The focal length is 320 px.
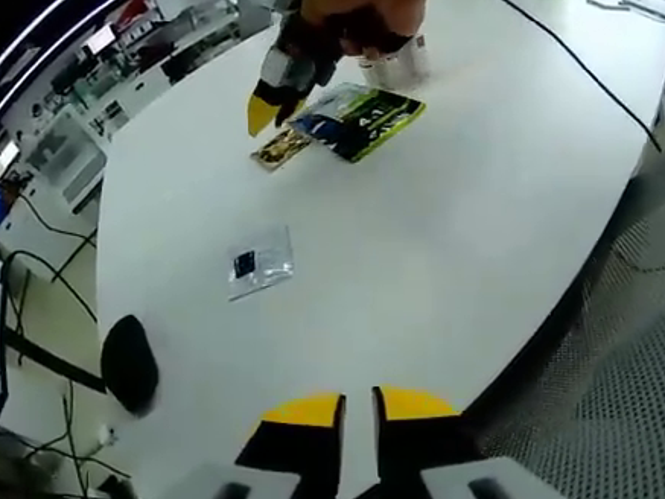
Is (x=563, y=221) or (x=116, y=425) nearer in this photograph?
(x=563, y=221)

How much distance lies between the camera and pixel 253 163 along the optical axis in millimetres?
383

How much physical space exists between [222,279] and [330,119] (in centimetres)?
23.0

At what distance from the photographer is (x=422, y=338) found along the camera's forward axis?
0.645 feet

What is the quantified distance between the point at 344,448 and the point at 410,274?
0.421 ft

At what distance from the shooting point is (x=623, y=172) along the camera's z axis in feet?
0.661

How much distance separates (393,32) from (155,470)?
1.377 feet

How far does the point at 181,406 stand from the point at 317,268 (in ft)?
0.543

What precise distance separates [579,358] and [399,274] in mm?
142

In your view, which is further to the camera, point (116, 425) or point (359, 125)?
point (359, 125)

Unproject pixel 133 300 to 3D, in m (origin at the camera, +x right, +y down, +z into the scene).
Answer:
(-0.231, 0.059, 0.317)

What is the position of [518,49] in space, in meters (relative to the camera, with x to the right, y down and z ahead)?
(0.291, -0.323, 0.377)

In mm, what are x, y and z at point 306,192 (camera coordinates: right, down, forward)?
(-26, -56, 315)

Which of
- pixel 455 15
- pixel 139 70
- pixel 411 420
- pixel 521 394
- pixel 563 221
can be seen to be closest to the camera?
pixel 411 420

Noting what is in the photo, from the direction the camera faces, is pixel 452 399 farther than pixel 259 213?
No

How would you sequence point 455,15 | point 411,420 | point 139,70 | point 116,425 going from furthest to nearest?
point 139,70, point 455,15, point 116,425, point 411,420

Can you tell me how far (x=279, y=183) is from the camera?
0.339 m

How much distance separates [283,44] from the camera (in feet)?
0.758

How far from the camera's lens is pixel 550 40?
1.244 feet

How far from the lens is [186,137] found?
1.739 ft

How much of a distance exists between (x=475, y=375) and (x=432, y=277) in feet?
0.249

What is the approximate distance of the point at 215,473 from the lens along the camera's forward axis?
0.059m

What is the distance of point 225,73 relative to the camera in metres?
0.719
